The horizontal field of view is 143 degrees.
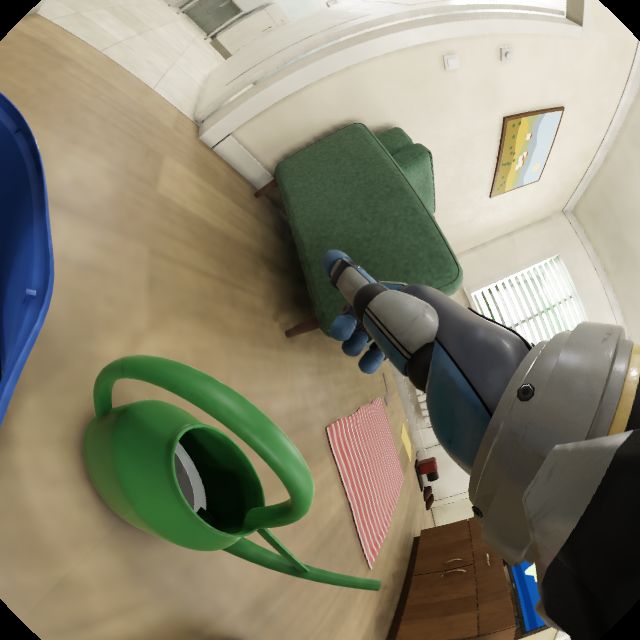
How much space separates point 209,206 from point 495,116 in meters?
1.545

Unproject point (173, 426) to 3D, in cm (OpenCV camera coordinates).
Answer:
(-13.2, 9.6, 19.1)

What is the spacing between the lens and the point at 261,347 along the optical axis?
2.307 ft

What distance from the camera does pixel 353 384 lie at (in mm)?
1311

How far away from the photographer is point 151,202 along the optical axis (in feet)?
1.553

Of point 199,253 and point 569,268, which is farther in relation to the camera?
point 569,268

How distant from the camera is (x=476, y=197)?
1.601m

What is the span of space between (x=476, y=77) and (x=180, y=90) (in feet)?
4.504

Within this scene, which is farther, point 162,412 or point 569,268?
point 569,268

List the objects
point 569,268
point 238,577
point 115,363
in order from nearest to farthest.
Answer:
point 115,363, point 238,577, point 569,268

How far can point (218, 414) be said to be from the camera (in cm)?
14.4

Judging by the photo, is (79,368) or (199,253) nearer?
(79,368)

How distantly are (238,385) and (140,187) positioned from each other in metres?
0.536

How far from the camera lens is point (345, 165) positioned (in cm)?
81.8

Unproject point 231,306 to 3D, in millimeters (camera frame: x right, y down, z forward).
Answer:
(-233, -36, 647)

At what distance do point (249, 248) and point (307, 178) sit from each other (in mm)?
355

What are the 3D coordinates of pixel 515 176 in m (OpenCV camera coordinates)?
(1.514, -1.111, 1.348)

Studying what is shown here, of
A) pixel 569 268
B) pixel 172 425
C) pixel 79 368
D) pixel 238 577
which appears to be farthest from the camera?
pixel 569 268

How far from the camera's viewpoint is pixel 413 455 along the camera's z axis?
7.136 ft

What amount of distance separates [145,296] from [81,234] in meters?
0.178

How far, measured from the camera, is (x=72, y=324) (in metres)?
0.251

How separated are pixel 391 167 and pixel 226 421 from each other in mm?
893

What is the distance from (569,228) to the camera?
6.365 ft
